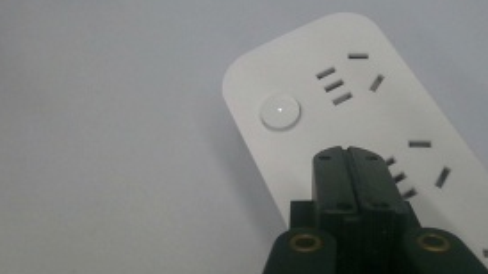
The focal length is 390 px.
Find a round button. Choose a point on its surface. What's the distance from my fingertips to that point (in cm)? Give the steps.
Where the fingertips would meet: pixel (332, 184), depth ≈ 11.2 cm
Round button: pixel (280, 111), depth ≈ 13.8 cm
Forward = object depth - fingertip depth = 13.8 - 11.2 = 2.6 cm
Right of the fingertips ≈ -1.6 cm
Down from the fingertips ≈ -2.4 cm
Distance = √(forward² + right² + down²) = √(2.6² + (-1.6)² + (-2.4)²) = 3.9 cm
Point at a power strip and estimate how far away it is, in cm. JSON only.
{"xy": [460, 200], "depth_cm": 12.2}
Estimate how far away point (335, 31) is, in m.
0.15
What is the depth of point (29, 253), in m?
0.16
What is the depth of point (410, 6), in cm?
19.2
